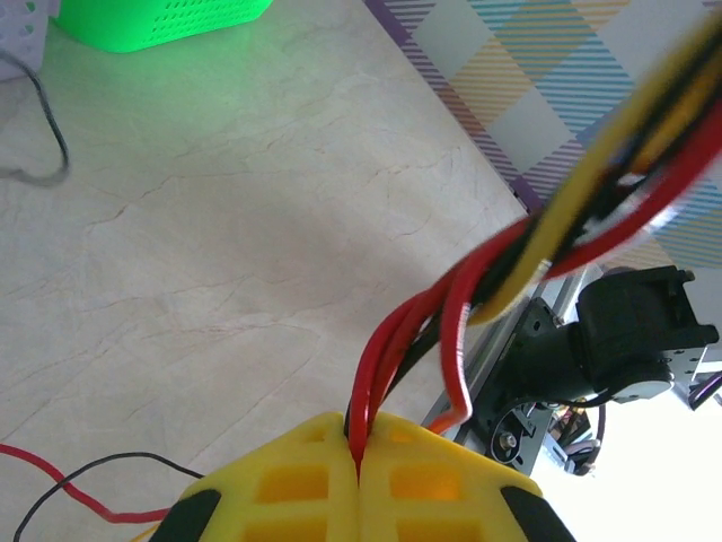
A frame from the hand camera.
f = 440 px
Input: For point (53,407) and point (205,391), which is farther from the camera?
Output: Point (205,391), I'd say.
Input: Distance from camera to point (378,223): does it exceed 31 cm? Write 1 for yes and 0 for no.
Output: 1
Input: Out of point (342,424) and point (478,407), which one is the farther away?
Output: Farther: point (478,407)
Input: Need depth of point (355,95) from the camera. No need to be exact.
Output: Point (355,95) sits about 47 cm away.
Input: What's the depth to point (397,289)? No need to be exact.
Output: Roughly 37 cm.
